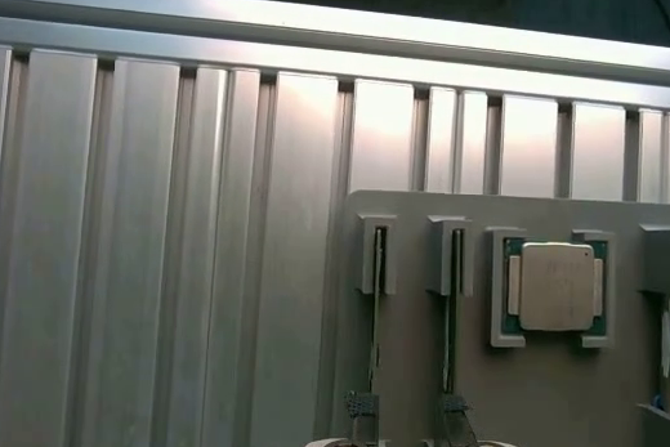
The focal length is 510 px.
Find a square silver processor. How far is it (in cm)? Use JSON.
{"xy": [558, 269], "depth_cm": 24.9}
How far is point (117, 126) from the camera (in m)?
0.25
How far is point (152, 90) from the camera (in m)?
0.25
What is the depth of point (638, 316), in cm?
26.8
